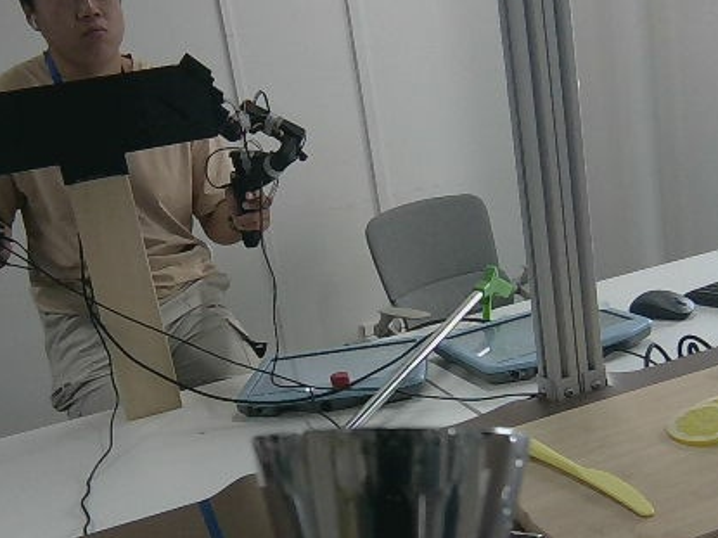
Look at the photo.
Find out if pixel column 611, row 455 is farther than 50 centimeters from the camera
Yes
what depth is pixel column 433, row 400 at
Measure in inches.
Estimated at 46.0 inches.
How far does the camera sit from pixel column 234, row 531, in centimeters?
It's roughly 67.0 centimeters from the lens.
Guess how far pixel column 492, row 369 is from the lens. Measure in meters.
Roughly 1.206 meters.
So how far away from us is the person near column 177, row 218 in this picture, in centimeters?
That's 176.5 centimeters.
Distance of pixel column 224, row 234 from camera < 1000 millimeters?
No
